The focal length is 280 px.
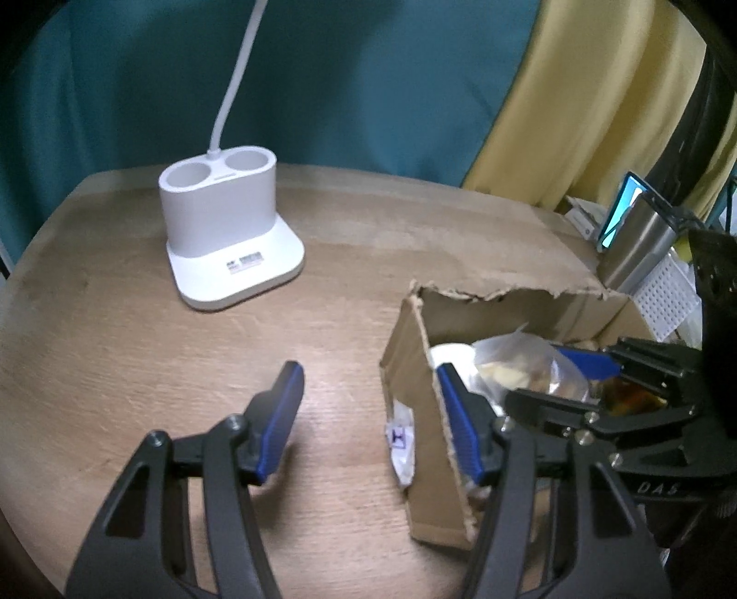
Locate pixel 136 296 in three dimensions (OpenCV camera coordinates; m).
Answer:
(-0.175, -0.002, 0.162)

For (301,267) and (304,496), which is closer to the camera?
(304,496)

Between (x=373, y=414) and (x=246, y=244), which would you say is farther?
(x=246, y=244)

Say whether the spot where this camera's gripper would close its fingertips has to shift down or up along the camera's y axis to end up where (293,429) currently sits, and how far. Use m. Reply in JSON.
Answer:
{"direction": "down", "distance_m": 0.037}

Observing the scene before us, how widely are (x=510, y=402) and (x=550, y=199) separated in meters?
0.480

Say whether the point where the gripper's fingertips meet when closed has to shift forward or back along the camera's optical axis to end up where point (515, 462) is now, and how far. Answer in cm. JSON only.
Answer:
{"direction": "back", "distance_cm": 7.2}

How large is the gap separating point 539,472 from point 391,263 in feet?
0.669

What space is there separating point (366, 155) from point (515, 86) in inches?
9.05

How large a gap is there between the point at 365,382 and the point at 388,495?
0.232 ft

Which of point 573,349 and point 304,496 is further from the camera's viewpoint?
point 573,349

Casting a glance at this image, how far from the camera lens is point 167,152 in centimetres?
27.0

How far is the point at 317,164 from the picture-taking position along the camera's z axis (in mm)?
343

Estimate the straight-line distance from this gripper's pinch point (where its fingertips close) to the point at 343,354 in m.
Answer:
0.049

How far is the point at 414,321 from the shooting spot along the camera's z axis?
12.5 centimetres

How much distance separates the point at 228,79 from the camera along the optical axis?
218mm

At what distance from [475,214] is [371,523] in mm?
358

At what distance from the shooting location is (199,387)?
139mm

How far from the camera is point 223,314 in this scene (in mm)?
175

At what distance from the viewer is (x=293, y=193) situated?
289mm

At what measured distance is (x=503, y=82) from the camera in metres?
0.251

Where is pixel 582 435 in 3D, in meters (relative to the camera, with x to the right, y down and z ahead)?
(0.068, 0.043, 0.062)

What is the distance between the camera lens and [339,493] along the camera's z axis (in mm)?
121

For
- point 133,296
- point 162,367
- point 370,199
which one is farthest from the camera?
point 370,199

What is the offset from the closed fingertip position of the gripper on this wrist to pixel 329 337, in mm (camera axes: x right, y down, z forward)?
(-24, -9, 53)

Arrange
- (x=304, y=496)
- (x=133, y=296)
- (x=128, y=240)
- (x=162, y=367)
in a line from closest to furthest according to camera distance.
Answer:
(x=304, y=496), (x=162, y=367), (x=133, y=296), (x=128, y=240)

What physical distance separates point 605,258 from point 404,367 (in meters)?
0.406

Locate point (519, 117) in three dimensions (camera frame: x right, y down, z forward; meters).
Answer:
(0.210, -0.249, 0.287)
